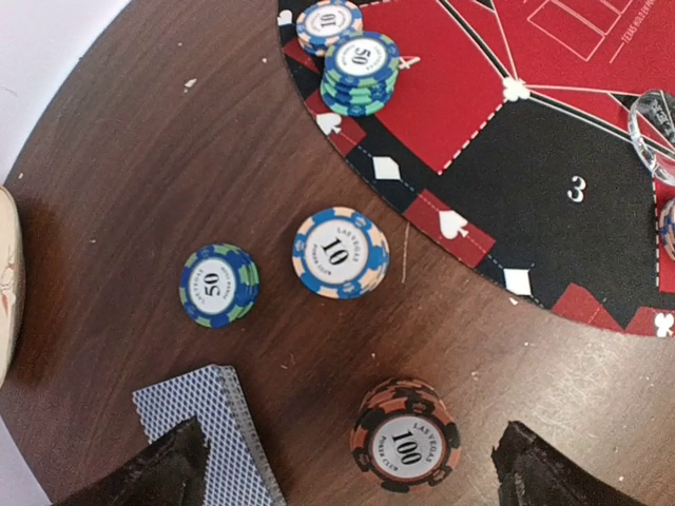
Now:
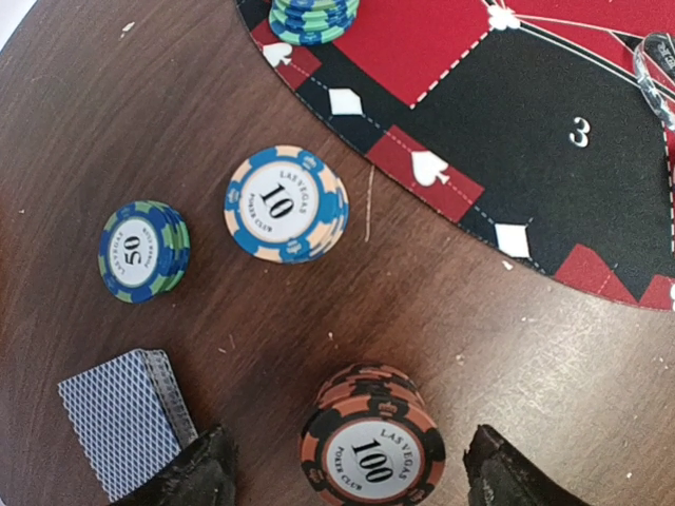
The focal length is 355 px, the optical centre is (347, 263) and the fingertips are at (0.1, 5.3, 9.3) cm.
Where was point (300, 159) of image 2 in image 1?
[353, 219]
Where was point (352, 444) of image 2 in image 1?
[392, 434]
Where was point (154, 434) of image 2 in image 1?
[223, 434]
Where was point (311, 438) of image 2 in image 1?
[362, 429]
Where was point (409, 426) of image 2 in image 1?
[434, 420]
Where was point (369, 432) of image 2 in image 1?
[405, 425]
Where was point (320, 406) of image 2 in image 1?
[368, 406]
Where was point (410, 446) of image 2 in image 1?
[435, 436]
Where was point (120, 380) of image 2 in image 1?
[195, 389]
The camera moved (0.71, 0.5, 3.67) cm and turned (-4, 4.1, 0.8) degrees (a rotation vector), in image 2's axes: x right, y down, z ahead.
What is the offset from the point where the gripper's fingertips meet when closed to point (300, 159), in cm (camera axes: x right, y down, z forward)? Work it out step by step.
In image 1: (353, 219)
Lens distortion: small
Corrected for the turn = (353, 219) rotated by (4, -4.1, -0.8) degrees = (327, 194)
Disparity in y = 194 − 159 = 35 px
Pixels from centre = 194 − 263 = -69 px
Depth = (focal length × move down − pixels from centre × move ahead) ÷ disparity = (355 × 0.5 − (-69) × 3.67) ÷ 35 = (177.5 − (-253.23)) ÷ 35 = 430.73 ÷ 35 = 12.3 cm
Right of the camera = (x − centre x) × depth ÷ focal length = (300 − 347) × 12.3 ÷ 355 = -1.6 cm
Down from the camera = (y − centre y) × depth ÷ focal length = (159 − 263) × 12.3 ÷ 355 = -3.6 cm
From the fingertips = (right, down, depth) − fingertips = (-1.6, -3.6, 12.3) − (0.1, 5.3, 9.3) = (-1.7, -8.9, 3.0) cm
Between the fingers? no
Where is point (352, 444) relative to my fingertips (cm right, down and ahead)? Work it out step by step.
In image 1: (392, 434)
Lens distortion: significant, but it mostly cancels in the depth
Corrected for the turn = (392, 434) rotated by (4, -4.1, -0.8) degrees = (368, 403)
Disparity in y = 403 − 444 = -41 px
Pixels from centre = 403 − 263 = 140 px
Depth = (focal length × move down − pixels from centre × move ahead) ÷ disparity = (355 × 0.5 − 140 × 3.67) ÷ (-41) = (177.5 − 513.8) ÷ (-41) = -336.3 ÷ (-41) = 8.2 cm
Right of the camera ≈ 0.1 cm
Down from the camera ≈ 4.6 cm
From the fingertips = (right, down, depth) − fingertips = (0.1, 4.6, 8.2) − (0.1, 5.3, 9.3) = (0.0, -0.7, -1.1) cm
Between the fingers? maybe
